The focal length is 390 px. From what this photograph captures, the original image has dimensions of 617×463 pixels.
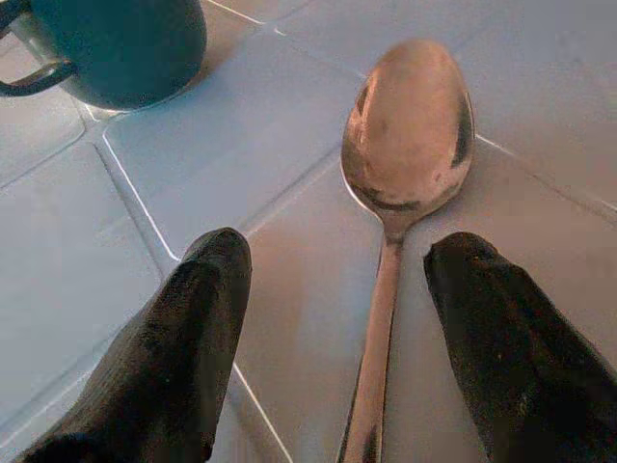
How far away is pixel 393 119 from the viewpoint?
0.125 metres

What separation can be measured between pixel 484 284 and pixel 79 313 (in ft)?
0.384

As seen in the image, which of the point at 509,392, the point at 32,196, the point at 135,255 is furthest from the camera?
the point at 32,196

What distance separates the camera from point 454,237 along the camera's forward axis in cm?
9.3

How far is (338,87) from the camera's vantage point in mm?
170

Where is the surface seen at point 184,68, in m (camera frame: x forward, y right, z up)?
(0.182, -0.059, 0.075)

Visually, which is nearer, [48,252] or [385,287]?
[385,287]

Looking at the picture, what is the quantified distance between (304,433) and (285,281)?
0.135ft

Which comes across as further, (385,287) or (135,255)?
(135,255)

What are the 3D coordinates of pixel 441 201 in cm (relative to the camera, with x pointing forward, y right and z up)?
(12.0, 4.1, 0.8)

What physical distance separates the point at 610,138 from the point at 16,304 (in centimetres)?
20.1

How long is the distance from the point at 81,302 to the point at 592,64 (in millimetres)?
203

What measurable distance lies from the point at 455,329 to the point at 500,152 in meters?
0.070

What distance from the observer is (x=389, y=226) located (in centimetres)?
12.3

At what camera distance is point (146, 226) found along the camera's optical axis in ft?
0.465

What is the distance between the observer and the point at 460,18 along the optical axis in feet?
0.605

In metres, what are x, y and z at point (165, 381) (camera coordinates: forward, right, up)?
(0.057, -0.021, -0.023)

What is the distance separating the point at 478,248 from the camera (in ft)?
0.285

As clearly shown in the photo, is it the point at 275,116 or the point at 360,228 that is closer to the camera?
the point at 360,228

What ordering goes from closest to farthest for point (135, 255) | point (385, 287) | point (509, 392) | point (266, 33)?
point (509, 392)
point (385, 287)
point (135, 255)
point (266, 33)

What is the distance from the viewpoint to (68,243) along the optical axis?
0.142 metres

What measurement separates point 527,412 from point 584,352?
0.013m

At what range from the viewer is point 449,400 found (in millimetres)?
87
